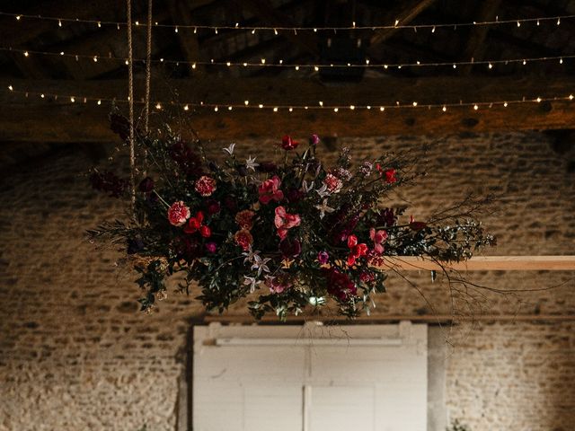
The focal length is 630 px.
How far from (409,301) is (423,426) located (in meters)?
1.17

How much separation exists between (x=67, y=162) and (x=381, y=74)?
3411 mm

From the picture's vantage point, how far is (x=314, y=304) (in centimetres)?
231

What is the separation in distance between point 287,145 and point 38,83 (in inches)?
115

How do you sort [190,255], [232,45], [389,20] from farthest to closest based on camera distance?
[232,45] > [389,20] > [190,255]

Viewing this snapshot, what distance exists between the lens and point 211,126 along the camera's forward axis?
4609mm

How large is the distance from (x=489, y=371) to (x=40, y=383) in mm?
4392

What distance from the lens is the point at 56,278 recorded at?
253 inches

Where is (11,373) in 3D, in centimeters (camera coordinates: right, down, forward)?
(-277, 159, 636)

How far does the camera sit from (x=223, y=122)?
459cm

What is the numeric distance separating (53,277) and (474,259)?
4709 mm

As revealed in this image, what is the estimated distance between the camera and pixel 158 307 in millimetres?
6391

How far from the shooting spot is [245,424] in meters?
6.14

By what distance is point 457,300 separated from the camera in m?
6.00

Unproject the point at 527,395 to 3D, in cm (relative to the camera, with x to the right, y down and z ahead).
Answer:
(226, 169, 596)

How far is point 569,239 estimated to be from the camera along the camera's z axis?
20.0ft

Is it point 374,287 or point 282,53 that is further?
point 282,53

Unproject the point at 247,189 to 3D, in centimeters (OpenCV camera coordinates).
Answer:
(-15, -10, 238)

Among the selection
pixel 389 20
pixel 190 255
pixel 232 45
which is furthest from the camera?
pixel 232 45

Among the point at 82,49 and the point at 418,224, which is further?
the point at 82,49

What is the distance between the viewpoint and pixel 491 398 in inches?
236

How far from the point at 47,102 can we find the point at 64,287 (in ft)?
7.98

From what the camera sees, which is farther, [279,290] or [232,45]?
[232,45]
